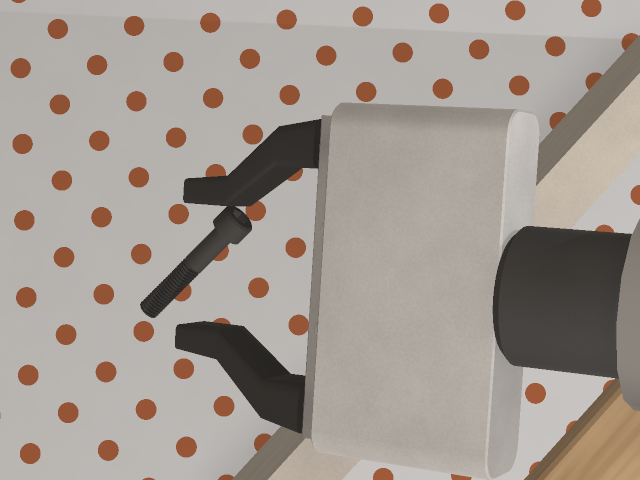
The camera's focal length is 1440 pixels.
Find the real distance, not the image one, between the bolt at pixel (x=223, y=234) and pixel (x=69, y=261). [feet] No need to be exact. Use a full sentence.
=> Taking depth into account, the bolt at pixel (x=223, y=234) and pixel (x=69, y=261) are 3 feet apart.
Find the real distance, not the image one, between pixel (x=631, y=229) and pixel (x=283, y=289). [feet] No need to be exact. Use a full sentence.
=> Taking depth into account, pixel (x=631, y=229) and pixel (x=283, y=289) are 1 foot apart.
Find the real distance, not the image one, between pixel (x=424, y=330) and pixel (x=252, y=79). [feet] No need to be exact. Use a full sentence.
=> Taking depth into account, pixel (x=424, y=330) and pixel (x=252, y=79) are 3 feet apart.
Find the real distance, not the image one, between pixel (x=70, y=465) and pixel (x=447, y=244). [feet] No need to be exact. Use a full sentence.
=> Taking depth into account, pixel (x=70, y=465) and pixel (x=447, y=244) are 3 feet apart.
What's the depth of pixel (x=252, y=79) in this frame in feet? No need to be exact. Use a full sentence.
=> Pixel (x=252, y=79) sits 4 feet from the camera.
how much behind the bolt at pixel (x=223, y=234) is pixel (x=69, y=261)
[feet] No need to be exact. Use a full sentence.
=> The depth of pixel (x=69, y=261) minus the depth of the bolt at pixel (x=223, y=234) comes out to 3 feet.
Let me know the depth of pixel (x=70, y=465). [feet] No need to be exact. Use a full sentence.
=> The camera is separated from pixel (x=70, y=465) by 4 feet.
